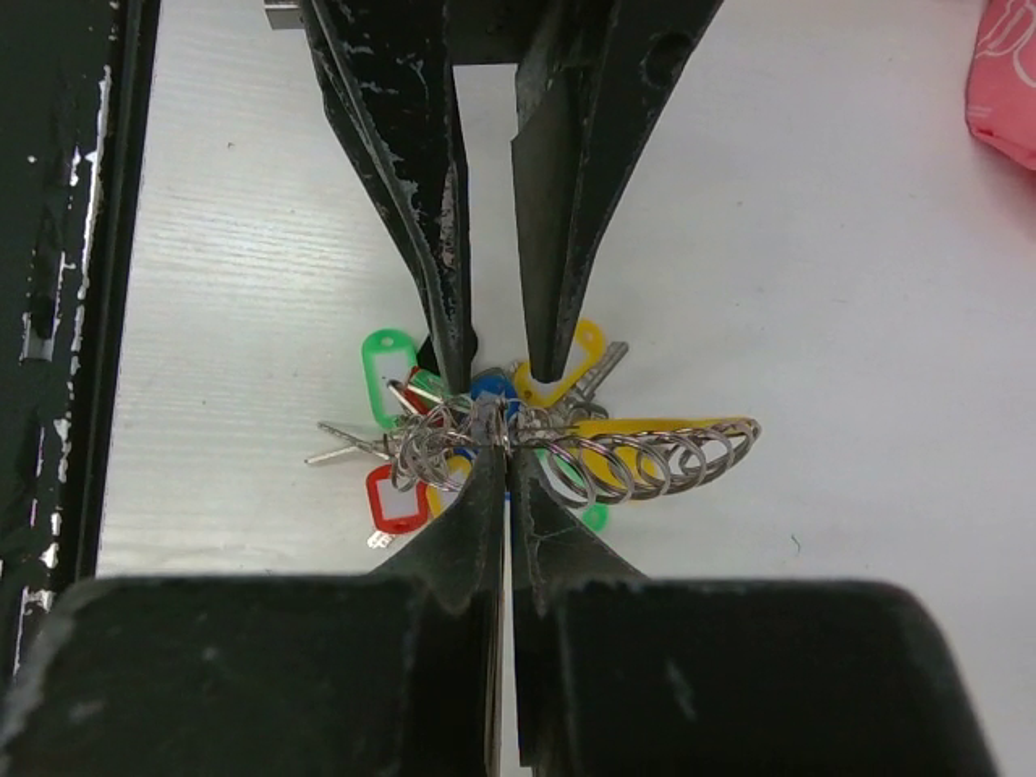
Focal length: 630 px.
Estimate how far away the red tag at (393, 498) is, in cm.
27.0
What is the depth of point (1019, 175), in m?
0.340
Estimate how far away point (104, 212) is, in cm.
25.3
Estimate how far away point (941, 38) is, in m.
0.335
